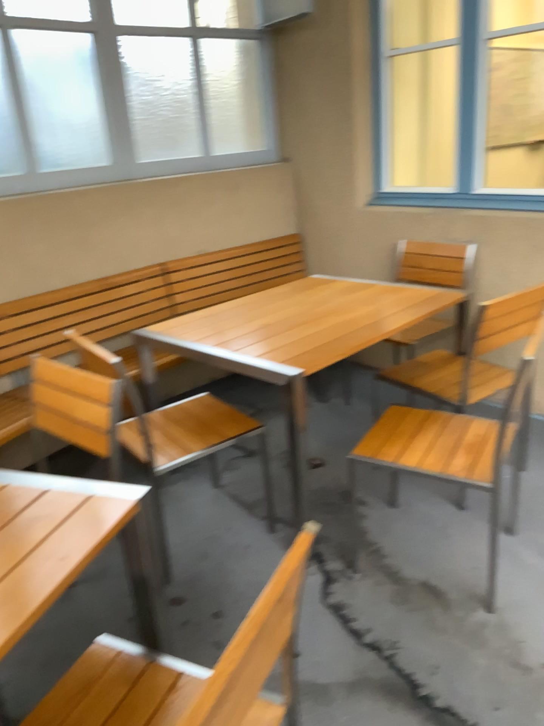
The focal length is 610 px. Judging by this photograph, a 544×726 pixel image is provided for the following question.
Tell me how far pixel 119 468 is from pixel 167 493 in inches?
16.8

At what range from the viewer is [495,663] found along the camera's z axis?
171cm

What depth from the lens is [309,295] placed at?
9.31 ft

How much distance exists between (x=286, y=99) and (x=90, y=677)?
346cm

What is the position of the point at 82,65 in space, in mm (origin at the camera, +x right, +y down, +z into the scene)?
(-968, -1486, 3117)

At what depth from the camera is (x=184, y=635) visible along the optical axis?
1866 millimetres

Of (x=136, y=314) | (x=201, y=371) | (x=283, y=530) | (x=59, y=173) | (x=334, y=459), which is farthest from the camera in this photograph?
(x=201, y=371)

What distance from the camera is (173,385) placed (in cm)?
362

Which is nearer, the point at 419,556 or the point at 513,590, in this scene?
the point at 513,590

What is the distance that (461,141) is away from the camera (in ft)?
10.4

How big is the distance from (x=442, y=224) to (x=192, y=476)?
6.06 ft

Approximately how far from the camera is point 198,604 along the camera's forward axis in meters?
2.01

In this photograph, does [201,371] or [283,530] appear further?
[201,371]

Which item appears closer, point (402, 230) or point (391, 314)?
point (391, 314)

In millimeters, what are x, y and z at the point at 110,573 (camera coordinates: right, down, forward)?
(-573, 778, 2172)

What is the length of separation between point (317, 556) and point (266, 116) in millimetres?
2879

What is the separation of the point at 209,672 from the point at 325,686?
0.82 meters

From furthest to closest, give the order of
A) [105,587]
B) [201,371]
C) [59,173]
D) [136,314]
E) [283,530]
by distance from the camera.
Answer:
1. [201,371]
2. [136,314]
3. [59,173]
4. [283,530]
5. [105,587]

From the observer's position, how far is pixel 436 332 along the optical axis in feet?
9.33

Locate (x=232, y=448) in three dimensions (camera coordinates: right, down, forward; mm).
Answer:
(-194, 469, 3064)

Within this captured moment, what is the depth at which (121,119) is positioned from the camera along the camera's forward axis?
3.33 m

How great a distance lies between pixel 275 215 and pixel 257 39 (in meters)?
1.08

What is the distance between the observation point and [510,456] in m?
2.60
